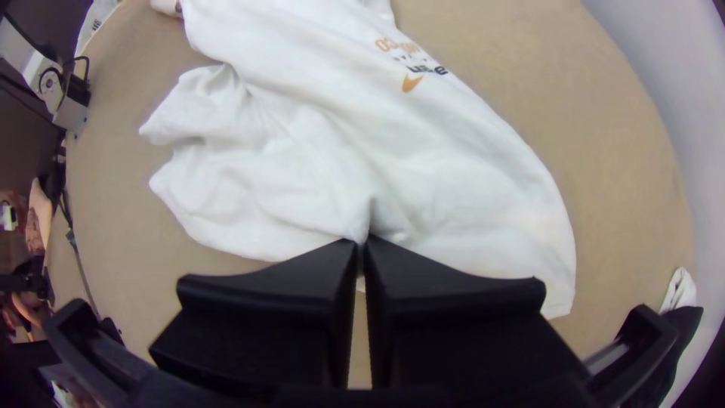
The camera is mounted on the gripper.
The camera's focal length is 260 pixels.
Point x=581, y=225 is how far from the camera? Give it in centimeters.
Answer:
15.1
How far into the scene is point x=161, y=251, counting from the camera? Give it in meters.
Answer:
0.167
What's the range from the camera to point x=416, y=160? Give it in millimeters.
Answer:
138
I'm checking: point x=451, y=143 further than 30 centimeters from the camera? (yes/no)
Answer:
no
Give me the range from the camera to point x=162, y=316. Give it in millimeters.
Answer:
156
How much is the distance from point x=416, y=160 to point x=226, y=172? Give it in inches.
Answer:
4.3
